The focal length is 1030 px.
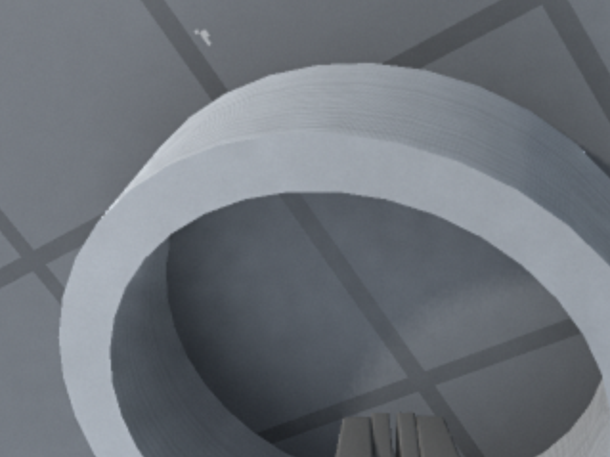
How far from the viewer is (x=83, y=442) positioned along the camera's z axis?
8.24 inches

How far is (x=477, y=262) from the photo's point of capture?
0.164 meters

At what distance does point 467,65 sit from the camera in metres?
0.147

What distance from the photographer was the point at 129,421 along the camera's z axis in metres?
0.169

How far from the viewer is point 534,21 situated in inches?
5.58
